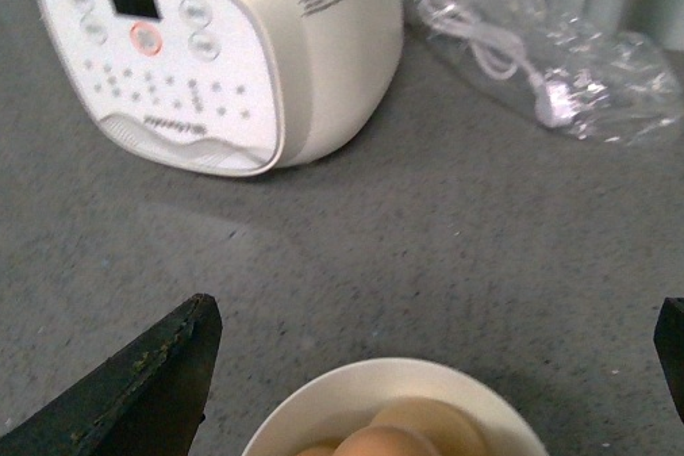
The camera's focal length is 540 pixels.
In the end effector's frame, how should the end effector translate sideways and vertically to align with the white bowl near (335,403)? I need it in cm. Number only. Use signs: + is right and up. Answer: -2.7, -11.3
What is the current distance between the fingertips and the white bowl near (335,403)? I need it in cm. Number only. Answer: 13.5
